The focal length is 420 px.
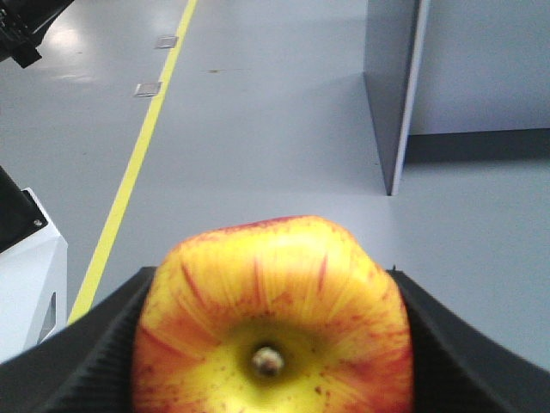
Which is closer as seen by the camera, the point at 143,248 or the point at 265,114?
the point at 143,248

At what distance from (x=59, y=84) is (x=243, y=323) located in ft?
8.200

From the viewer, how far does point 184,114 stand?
77.28 inches

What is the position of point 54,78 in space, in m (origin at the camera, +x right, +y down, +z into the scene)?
(-1.179, -0.606, 2.290)

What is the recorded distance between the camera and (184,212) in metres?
1.551

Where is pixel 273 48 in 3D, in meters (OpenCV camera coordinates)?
(-0.008, -0.764, 2.271)

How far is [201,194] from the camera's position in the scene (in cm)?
160.5

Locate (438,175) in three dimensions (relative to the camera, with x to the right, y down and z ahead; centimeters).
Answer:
(59.5, -6.2, 155.7)

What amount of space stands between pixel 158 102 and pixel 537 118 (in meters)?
1.621

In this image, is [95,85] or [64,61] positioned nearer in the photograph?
[95,85]

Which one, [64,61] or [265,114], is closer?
[265,114]

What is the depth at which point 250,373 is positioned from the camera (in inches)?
3.67

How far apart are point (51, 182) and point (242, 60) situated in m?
1.094

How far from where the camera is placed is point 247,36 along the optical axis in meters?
2.392

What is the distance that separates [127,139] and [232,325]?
1912 mm

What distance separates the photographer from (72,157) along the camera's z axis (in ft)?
6.009

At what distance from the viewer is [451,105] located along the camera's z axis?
1.612 m

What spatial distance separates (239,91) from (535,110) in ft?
4.074

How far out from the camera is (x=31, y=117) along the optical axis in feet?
6.791

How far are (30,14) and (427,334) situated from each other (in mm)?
469

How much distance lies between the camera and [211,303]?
0.294 feet

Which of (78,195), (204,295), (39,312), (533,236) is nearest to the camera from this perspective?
(204,295)

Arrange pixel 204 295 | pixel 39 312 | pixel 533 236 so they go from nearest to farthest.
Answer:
pixel 204 295 < pixel 39 312 < pixel 533 236
